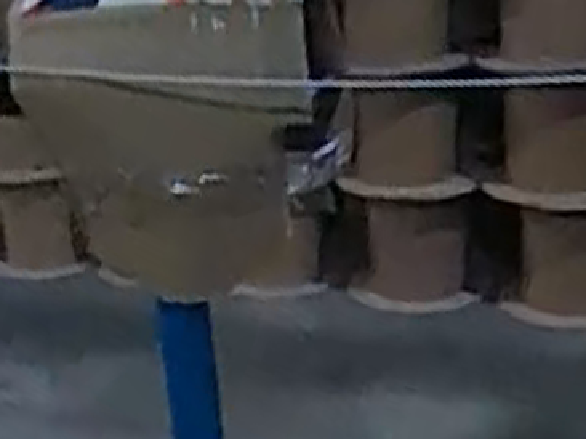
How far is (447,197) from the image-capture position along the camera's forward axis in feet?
9.490

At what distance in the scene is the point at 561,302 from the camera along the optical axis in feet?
9.417

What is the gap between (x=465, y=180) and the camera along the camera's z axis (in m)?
2.752

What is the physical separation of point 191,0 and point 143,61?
0.080 m

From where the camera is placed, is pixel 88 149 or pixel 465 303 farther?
pixel 465 303

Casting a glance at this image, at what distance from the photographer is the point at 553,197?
2924 millimetres

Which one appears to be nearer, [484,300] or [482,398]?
[482,398]

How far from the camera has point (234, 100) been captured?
1.295 m

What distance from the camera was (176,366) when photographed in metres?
1.666

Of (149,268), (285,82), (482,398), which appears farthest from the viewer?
(482,398)

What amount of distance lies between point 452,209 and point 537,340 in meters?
0.363

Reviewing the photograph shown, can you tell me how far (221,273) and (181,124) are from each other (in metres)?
0.191

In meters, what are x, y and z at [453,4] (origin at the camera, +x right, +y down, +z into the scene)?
(0.319, -0.430, 2.591)

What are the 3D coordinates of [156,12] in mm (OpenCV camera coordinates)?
(-142, -214, 1303)

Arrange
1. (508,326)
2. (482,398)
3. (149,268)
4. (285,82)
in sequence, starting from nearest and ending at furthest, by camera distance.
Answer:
1. (285,82)
2. (149,268)
3. (482,398)
4. (508,326)

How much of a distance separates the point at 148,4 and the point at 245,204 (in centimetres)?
23.1

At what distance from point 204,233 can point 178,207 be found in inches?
1.66

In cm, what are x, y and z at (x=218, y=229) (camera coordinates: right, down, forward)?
(-8.0, 1.1, 135.0)

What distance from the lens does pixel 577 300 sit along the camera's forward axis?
2875mm

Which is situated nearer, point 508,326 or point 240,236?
point 240,236

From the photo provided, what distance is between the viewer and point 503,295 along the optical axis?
2935 mm

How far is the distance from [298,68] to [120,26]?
0.190 metres

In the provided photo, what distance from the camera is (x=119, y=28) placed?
1.301 meters
